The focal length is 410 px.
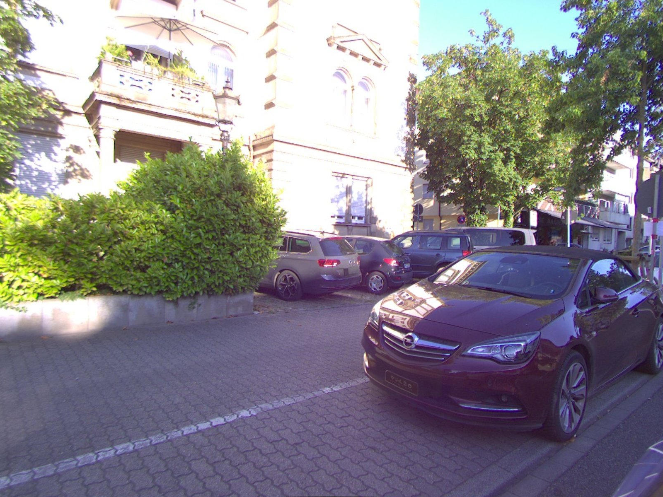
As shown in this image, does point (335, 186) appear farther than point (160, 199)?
Yes

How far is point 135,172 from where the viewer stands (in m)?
8.32

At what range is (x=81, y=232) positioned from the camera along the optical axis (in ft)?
17.5

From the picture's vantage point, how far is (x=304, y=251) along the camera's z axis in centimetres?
868

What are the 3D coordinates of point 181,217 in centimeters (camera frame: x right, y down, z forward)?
(-225, -45, 616)

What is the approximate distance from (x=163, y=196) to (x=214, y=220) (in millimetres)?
890

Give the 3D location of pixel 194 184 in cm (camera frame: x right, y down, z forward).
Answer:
(-211, -95, 633)

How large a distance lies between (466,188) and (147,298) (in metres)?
15.5

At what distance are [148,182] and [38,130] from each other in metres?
7.39

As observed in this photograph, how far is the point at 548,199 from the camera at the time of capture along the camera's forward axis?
27.9 m

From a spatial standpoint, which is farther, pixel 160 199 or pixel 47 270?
pixel 160 199

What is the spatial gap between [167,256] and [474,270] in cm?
424

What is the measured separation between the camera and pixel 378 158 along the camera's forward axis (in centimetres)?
1733

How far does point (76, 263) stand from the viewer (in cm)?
535

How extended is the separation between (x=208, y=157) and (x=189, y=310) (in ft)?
8.31

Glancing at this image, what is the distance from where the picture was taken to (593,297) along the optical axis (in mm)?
3586

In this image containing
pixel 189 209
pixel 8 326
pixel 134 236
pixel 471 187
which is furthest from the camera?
pixel 471 187

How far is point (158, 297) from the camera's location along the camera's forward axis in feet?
20.2

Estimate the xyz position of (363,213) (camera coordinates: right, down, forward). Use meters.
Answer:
(1.37, -1.44, 17.33)

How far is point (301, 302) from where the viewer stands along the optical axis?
8.53m

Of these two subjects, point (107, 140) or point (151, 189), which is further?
point (107, 140)

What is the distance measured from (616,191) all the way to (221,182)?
4416 cm

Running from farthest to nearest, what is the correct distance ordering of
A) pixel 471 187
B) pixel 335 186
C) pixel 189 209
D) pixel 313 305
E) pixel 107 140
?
1. pixel 471 187
2. pixel 335 186
3. pixel 107 140
4. pixel 313 305
5. pixel 189 209
